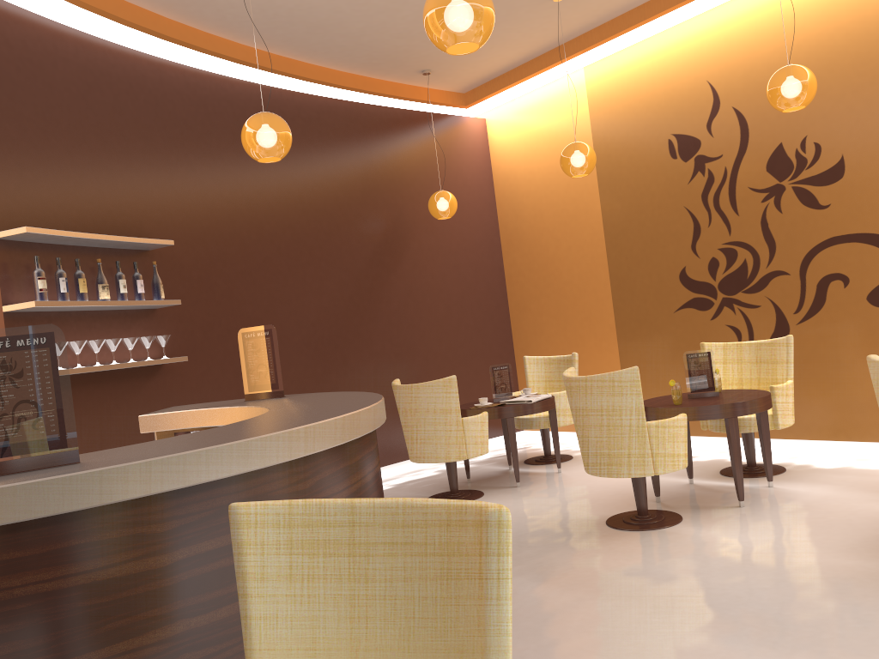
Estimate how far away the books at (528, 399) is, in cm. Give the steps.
Endpoints: (500, 401), (551, 397)
True size: about 44.1 cm
Size in the image = sqrt((551 - 500)^2 + (401 - 397)^2) = 51 px
Focal length: about 760 px
Distance from the camera = focal length * true size / size in the image = 760 * 44.1 / 51 = 657.2 cm
